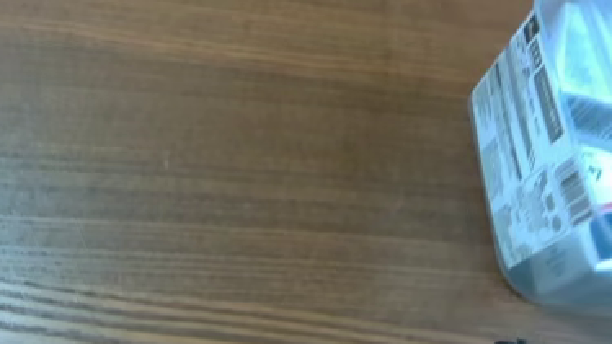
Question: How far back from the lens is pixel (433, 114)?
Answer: 27.3 cm.

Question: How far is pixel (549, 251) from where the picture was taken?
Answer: 20.5 cm.

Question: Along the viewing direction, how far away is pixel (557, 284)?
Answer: 21.2 cm.

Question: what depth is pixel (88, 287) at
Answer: 19.8 cm.

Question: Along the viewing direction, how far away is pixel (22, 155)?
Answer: 21.7 cm.

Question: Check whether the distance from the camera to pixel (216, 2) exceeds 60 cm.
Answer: No.

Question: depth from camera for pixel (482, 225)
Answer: 24.9 cm.

